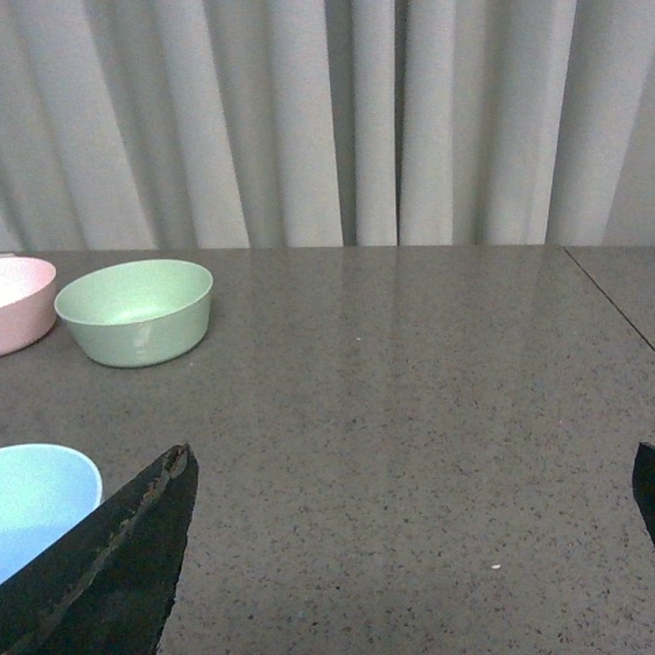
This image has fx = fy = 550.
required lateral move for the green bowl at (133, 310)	left
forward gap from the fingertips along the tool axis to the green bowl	34.4 cm
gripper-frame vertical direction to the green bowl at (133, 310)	down
